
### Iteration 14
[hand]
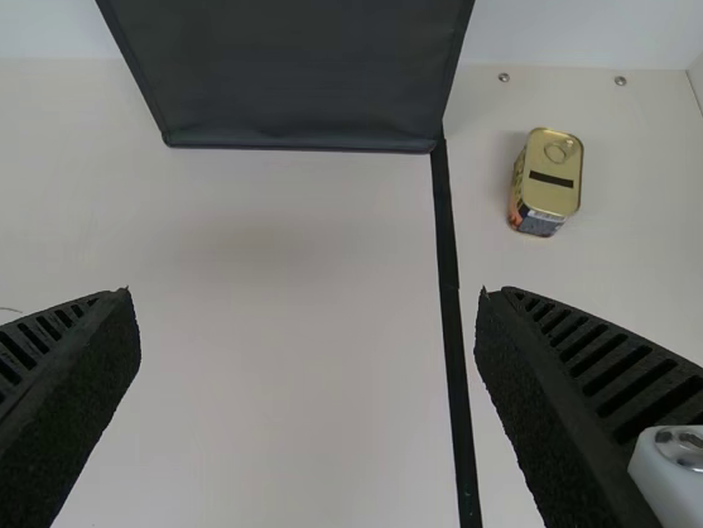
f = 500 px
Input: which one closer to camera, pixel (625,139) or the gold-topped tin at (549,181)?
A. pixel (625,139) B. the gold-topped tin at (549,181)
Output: B. the gold-topped tin at (549,181)
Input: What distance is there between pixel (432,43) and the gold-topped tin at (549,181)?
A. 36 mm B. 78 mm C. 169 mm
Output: C. 169 mm
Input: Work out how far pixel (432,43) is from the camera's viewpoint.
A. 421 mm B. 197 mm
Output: A. 421 mm

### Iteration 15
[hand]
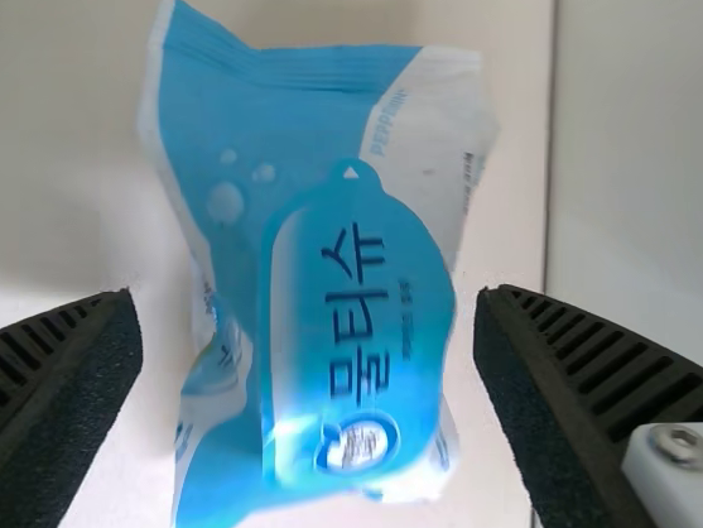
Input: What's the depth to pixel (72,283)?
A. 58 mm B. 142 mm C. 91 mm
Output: B. 142 mm

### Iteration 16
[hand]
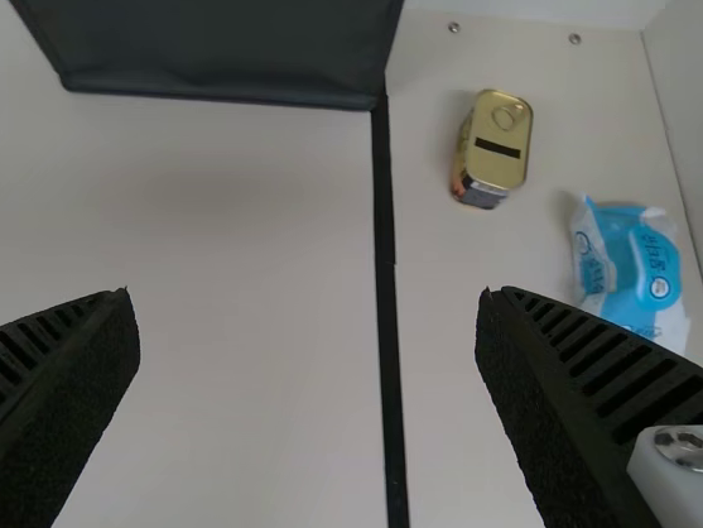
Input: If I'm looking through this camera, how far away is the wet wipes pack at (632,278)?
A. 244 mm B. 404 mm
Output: B. 404 mm
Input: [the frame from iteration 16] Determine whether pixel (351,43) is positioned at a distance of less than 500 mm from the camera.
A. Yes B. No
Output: A. Yes
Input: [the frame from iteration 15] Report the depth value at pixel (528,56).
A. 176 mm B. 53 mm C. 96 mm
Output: A. 176 mm
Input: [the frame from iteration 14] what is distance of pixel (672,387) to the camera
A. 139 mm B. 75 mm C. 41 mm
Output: B. 75 mm
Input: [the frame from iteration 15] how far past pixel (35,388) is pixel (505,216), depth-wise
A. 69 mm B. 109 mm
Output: B. 109 mm
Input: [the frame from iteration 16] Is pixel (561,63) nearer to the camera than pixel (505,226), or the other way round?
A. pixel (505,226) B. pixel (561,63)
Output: A. pixel (505,226)
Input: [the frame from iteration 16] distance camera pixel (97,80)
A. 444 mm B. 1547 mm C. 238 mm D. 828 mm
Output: A. 444 mm
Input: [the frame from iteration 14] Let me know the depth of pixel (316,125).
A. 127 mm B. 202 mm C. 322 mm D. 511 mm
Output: D. 511 mm
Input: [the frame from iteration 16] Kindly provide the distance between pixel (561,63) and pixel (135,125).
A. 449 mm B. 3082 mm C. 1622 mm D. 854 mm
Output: A. 449 mm
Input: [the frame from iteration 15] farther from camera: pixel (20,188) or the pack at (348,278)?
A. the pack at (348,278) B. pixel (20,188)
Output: B. pixel (20,188)
